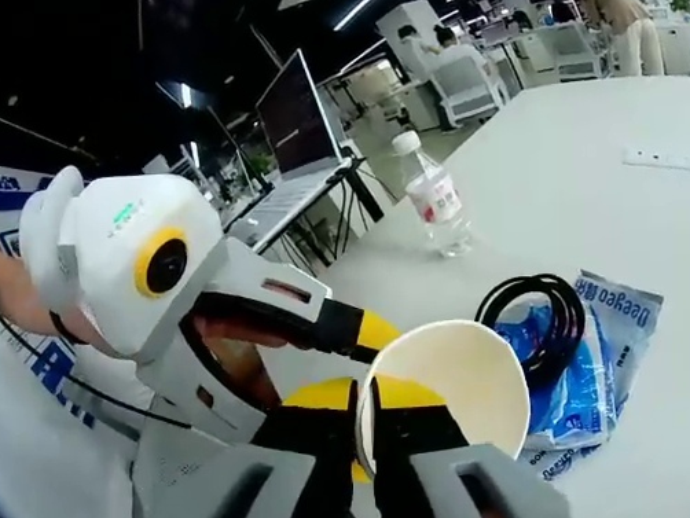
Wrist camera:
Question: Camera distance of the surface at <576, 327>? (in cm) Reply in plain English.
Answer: Depth: 16.3 cm.

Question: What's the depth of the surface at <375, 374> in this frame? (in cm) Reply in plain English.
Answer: Its depth is about 10.4 cm.

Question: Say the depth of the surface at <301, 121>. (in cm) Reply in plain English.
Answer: It's about 55.7 cm away.

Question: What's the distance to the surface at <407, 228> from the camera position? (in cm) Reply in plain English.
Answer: Somewhere near 51.8 cm.

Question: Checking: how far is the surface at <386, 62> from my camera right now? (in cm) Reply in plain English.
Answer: Approximately 412.6 cm.

